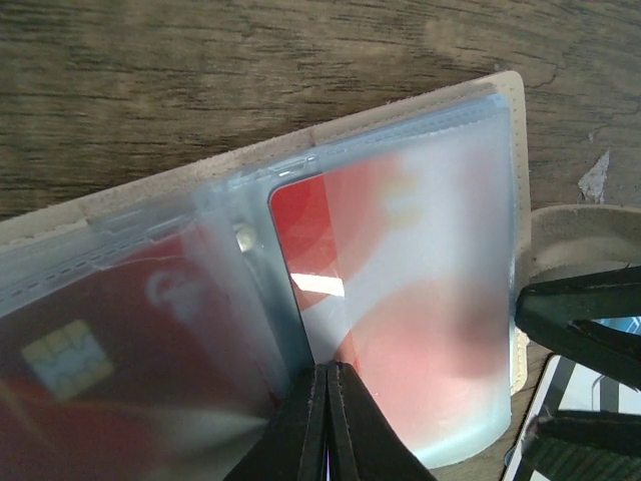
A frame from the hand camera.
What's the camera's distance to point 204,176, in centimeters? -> approx. 7.3 cm
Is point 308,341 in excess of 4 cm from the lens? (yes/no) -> yes
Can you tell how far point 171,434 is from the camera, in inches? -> approx. 3.1 in
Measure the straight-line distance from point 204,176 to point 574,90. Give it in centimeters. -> approx. 10.7 cm
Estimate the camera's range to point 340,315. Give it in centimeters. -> approx. 8.8 cm
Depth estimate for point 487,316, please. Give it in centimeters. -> approx. 10.6 cm
